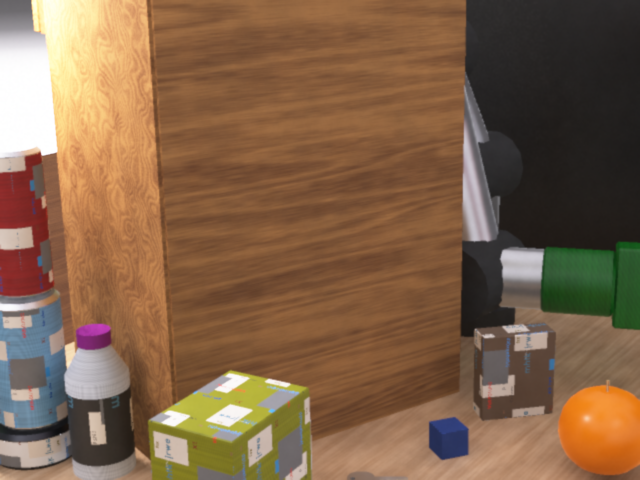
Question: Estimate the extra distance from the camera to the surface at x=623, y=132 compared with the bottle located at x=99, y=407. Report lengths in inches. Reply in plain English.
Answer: Around 20.5 inches deeper.

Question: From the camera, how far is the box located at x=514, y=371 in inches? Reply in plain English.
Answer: I'd say 40.1 inches.

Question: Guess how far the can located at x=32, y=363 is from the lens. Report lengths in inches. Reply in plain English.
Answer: About 36.6 inches from the camera.

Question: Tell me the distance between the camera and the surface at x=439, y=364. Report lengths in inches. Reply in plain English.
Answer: Roughly 42.1 inches from the viewpoint.

